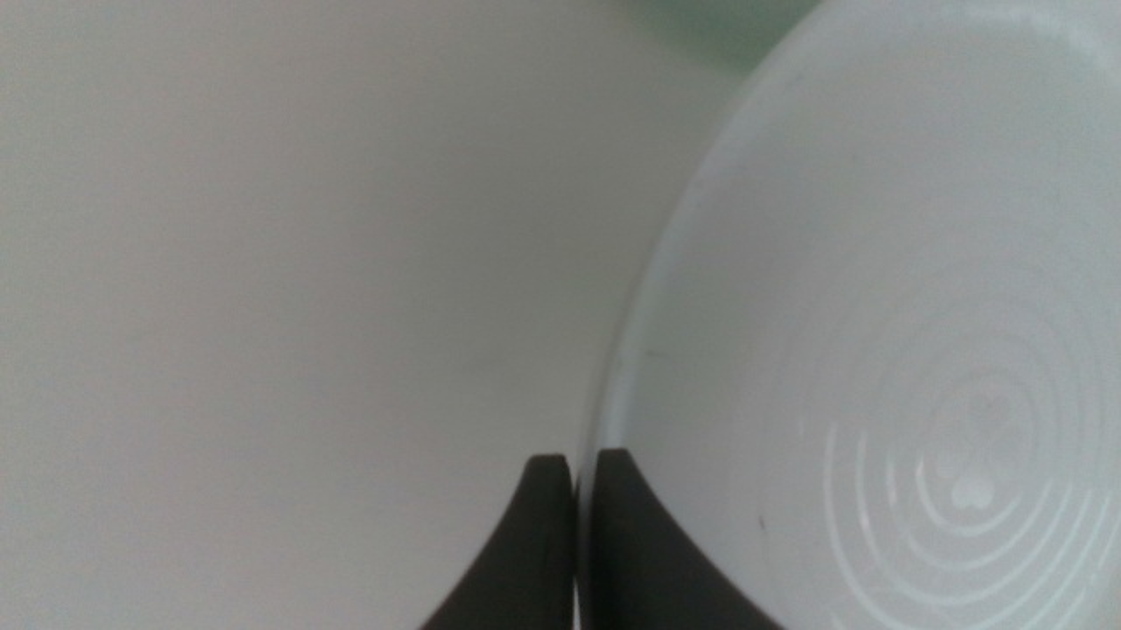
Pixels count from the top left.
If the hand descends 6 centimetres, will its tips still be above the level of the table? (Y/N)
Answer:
Y
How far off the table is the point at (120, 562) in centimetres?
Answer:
0.0 centimetres
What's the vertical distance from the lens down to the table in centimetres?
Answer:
21.2 centimetres
